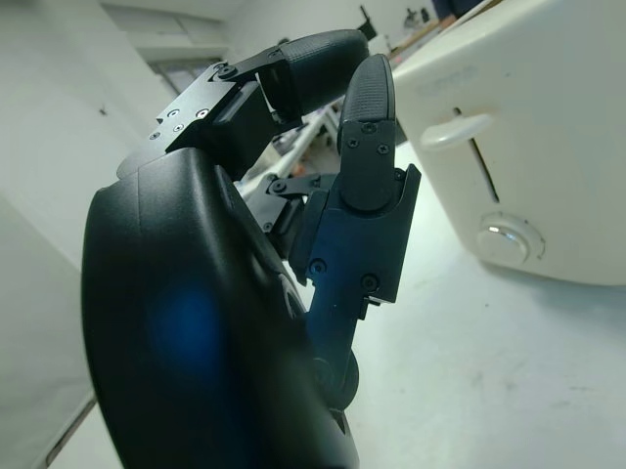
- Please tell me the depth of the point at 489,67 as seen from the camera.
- 5.1 inches.
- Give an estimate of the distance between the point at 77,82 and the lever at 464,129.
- 95.9 inches.
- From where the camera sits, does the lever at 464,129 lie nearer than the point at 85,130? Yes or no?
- Yes.
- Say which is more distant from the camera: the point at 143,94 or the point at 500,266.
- The point at 143,94.
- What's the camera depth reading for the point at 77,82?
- 71.9 inches.
